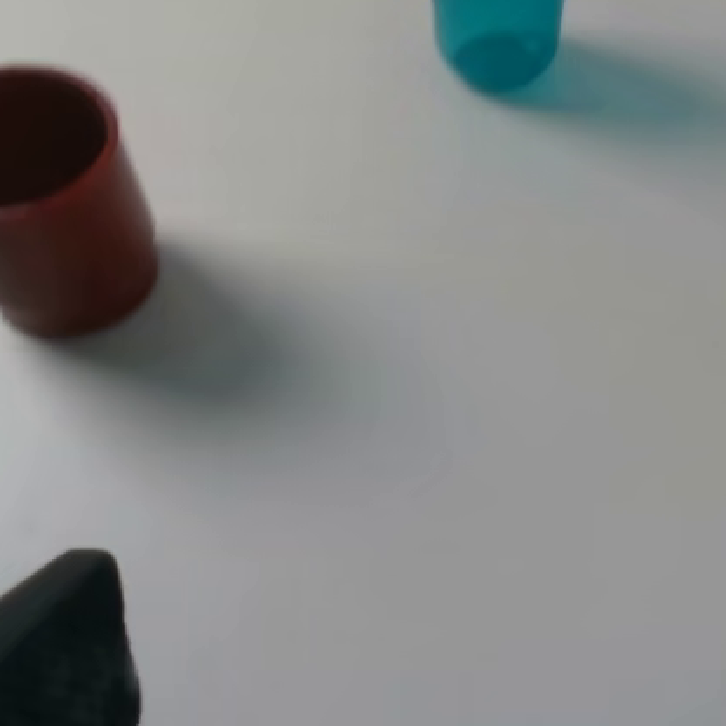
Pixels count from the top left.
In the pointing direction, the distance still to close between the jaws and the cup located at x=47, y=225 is 0.257 metres.
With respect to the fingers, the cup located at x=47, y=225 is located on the left.
